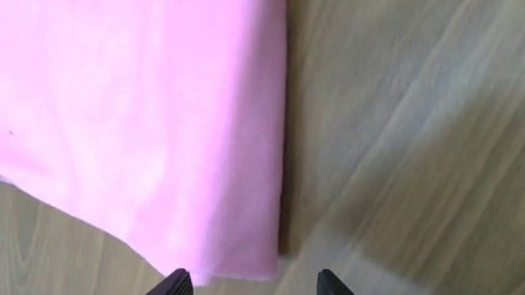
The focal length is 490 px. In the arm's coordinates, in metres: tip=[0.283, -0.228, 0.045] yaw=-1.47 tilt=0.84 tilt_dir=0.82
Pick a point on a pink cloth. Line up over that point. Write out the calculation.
Pink cloth: at (86, 61)
Where the gripper would land: (305, 245)
Gap right in the picture ≈ -0.097 m
Gap up in the picture ≈ 0.064 m
Picture right, in the arm's axes = (cos(yaw), sin(yaw)) = (cos(-1.47), sin(-1.47)) = (0.101, -0.995)
Picture up, in the arm's axes = (-sin(yaw), cos(yaw)) = (0.995, 0.101)
Move = gap right * picture right + gap up * picture up = -0.097 * (0.101, -0.995) + 0.064 * (0.995, 0.101) = (0.054, 0.103) m
New position = tip + move = (0.283, -0.228) + (0.054, 0.103) = (0.337, -0.125) m
Distance to move = sqrt(0.054^2 + 0.103^2) = 0.116 m
Lined up already (within 0.02 m)? 0.116 >= 0.02, so no
